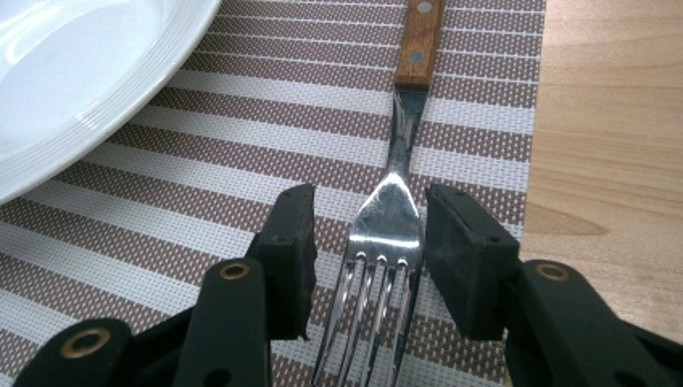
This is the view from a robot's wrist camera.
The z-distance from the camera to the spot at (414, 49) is 5.3 inches.
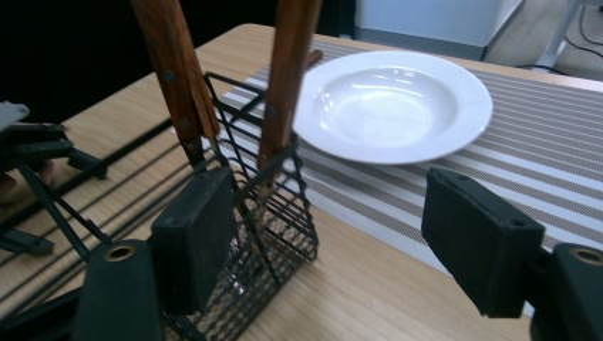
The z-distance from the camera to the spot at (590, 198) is 10.0 inches.
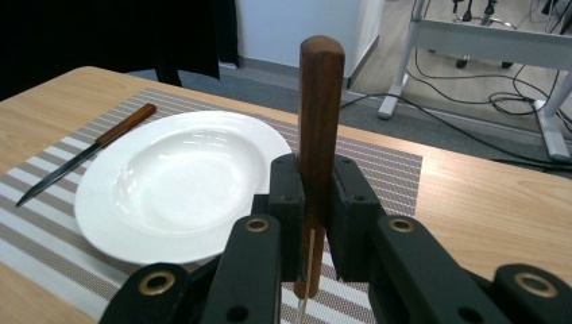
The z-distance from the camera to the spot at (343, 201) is 3.0 inches.
